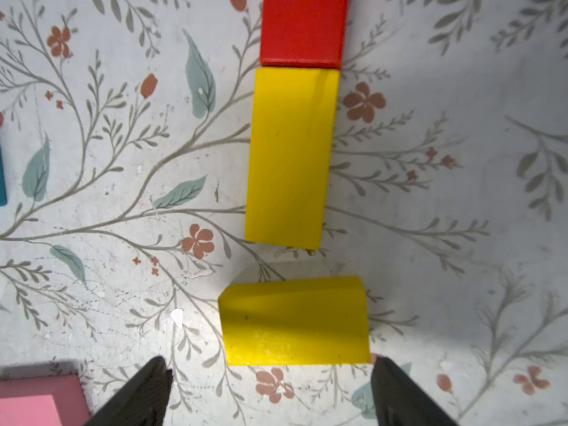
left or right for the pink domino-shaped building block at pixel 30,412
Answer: Left.
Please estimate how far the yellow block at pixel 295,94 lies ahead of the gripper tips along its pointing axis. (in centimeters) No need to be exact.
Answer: Approx. 4 centimeters.
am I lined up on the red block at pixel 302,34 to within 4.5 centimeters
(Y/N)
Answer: N.
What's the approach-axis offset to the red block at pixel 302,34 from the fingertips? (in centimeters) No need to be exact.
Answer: Approx. 4 centimeters.
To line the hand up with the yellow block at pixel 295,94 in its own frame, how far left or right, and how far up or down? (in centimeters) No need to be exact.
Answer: Right: 1 centimeter; up: 9 centimeters.
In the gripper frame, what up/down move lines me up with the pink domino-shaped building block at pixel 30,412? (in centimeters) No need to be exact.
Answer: Down: 6 centimeters.
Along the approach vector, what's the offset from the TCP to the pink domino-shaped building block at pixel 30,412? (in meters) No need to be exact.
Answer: Approx. 0.02 meters.
